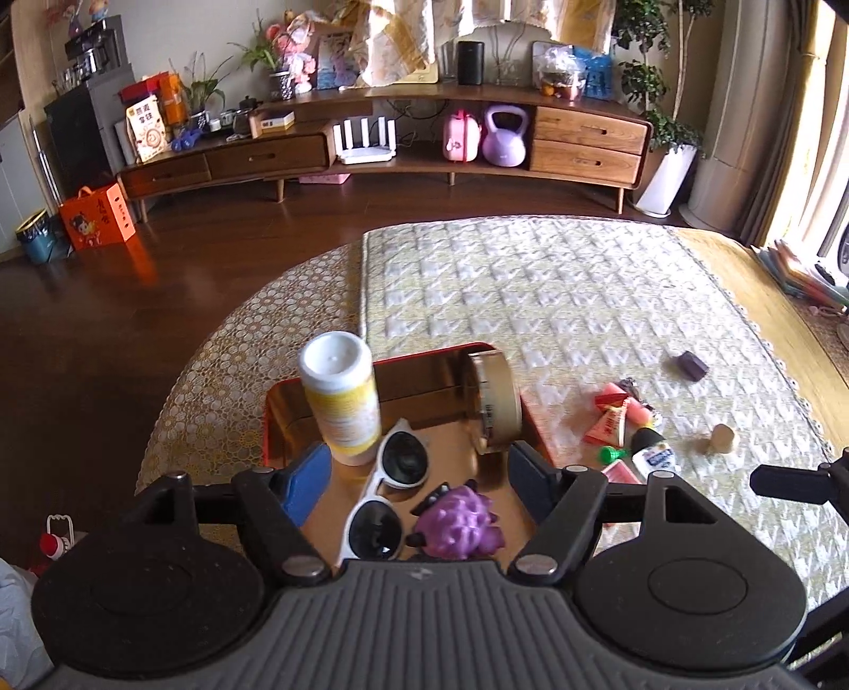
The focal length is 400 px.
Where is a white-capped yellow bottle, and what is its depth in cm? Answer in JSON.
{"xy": [340, 393], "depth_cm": 22.8}
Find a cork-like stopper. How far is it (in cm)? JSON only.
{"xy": [723, 439], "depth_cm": 28.3}
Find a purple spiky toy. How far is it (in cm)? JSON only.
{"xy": [459, 523], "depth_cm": 22.1}
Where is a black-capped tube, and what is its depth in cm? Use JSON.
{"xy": [650, 449], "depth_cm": 28.7}
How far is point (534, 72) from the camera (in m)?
1.371
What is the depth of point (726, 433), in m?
0.282
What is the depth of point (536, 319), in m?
0.414
